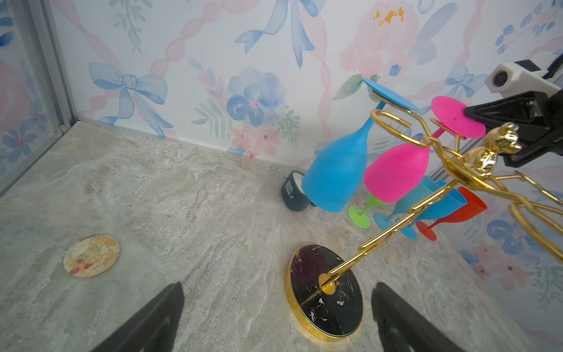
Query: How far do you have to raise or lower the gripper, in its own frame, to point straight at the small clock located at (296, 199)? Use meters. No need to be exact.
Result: Down by 0.16 m
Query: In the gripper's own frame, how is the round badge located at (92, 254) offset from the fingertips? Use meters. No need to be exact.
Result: Left by 0.25 m, down by 0.12 m, forward by 0.14 m
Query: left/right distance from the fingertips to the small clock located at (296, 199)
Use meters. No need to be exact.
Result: Right by 0.05 m
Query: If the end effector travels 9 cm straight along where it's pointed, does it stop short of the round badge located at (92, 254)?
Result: Yep
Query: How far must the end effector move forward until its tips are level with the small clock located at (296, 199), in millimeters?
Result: 341 mm
